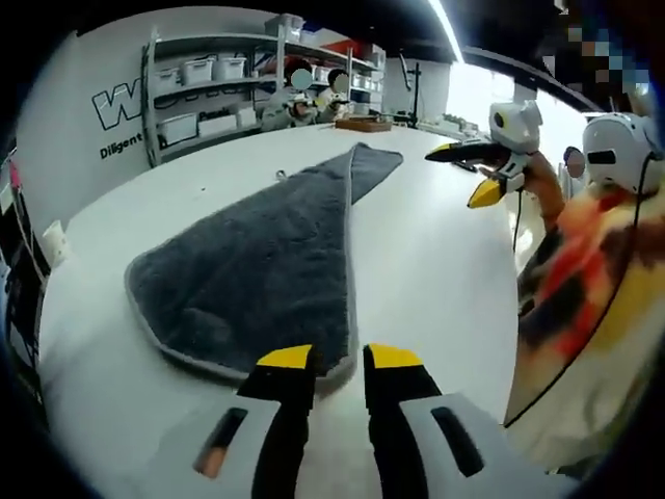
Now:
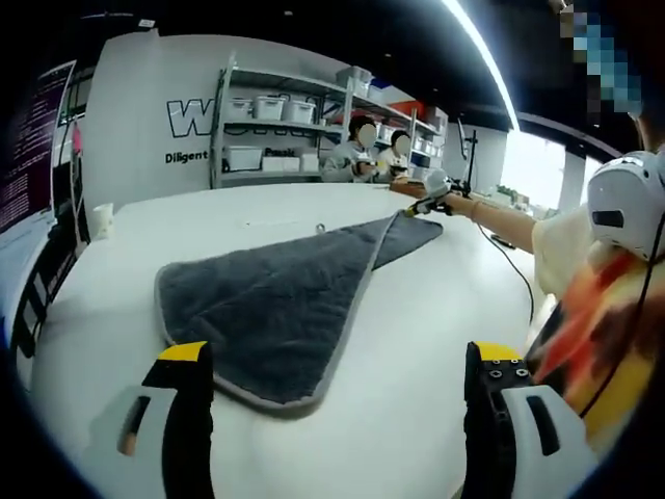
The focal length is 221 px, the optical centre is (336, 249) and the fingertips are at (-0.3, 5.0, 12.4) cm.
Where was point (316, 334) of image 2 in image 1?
[322, 286]
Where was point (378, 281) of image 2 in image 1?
[360, 215]
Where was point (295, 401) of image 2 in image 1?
[336, 367]
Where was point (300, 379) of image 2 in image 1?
[325, 341]
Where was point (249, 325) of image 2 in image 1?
[247, 298]
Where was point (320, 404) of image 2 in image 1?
[358, 361]
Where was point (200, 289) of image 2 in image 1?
[175, 275]
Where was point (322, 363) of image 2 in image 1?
[341, 315]
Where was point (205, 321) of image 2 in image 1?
[198, 311]
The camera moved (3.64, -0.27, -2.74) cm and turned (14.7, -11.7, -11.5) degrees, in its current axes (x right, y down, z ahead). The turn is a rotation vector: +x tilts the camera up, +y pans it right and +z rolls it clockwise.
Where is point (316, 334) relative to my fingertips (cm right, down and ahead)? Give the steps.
In image 1: (322, 286)
Lens distortion: small
With the camera's turn undone = (322, 286) rotated by (-14.7, 11.7, 11.5) degrees = (354, 349)
Disparity in x = 354 - 316 = 38 px
Pixels from centre = 354 - 336 = 18 px
Depth = (focal length * move right - pixels from centre * move ahead) / disparity = (221 * 3.64 - 18 * (-2.74)) / 38 = (804.44 - (-49.32)) / 38 = 853.76 / 38 = 22.5 cm
Right of the camera ~ -2.2 cm
Down from the camera ~ 9.2 cm
Offset = (right, down, depth) - fingertips = (-2.2, 9.2, 22.5) - (-0.3, 5.0, 12.4) = (-1.9, 4.2, 10.1) cm
Would the fingertips close on that exact spot? no
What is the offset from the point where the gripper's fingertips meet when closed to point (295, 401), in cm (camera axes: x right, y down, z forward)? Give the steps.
In image 1: (336, 367)
Lens distortion: too large to triangulate
Depth by eye ~ 14.3 cm
Right of the camera ~ -3.3 cm
Down from the camera ~ 12.1 cm
Offset = (right, down, depth) - fingertips = (-3.3, 12.1, 14.3) - (-0.3, 5.0, 12.4) = (-3.0, 7.1, 1.9) cm
Would the fingertips close on that exact spot? no
